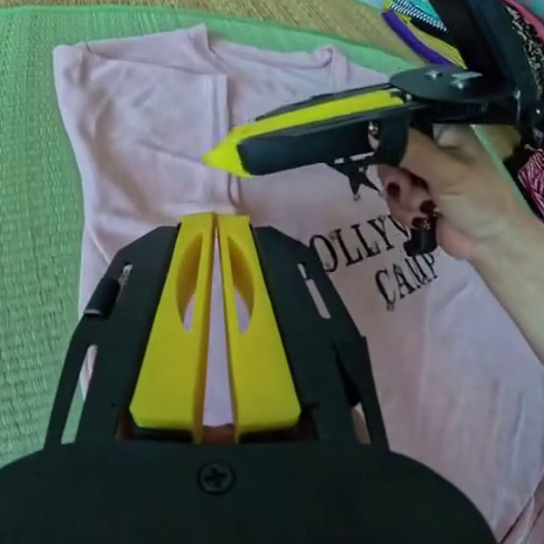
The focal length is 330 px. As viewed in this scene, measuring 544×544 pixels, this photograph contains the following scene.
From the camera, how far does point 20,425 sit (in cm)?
15.5

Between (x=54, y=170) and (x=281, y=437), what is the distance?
0.257 meters

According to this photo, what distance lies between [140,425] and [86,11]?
0.472 meters

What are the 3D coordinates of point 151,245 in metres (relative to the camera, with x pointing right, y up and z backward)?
(-0.038, 0.008, -0.100)

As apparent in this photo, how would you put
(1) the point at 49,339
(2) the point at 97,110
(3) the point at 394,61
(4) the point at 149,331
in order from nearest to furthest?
(4) the point at 149,331 < (1) the point at 49,339 < (2) the point at 97,110 < (3) the point at 394,61

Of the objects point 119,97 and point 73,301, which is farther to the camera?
point 119,97

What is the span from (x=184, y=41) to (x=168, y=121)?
0.140m

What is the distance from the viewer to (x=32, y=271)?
0.188 meters

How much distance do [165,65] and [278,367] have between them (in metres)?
0.355

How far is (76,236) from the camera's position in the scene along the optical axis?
0.212 meters

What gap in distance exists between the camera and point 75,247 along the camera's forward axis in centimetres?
20.9

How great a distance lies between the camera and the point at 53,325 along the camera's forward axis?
18.6cm

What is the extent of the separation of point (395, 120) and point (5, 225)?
25.9cm

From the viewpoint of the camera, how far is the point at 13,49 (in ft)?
0.741

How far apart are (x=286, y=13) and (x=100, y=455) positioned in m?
0.678

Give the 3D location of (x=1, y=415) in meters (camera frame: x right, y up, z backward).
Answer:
(-0.161, -0.097, -0.151)

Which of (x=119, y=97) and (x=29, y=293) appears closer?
(x=29, y=293)

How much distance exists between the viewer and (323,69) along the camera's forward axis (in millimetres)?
448

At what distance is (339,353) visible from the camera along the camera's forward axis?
0.080m

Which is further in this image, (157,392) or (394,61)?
(394,61)

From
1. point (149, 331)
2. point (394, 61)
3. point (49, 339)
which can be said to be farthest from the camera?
point (394, 61)

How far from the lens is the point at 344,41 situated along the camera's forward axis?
0.541 meters

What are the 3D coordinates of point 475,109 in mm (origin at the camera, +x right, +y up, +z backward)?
(104, 75, -135)
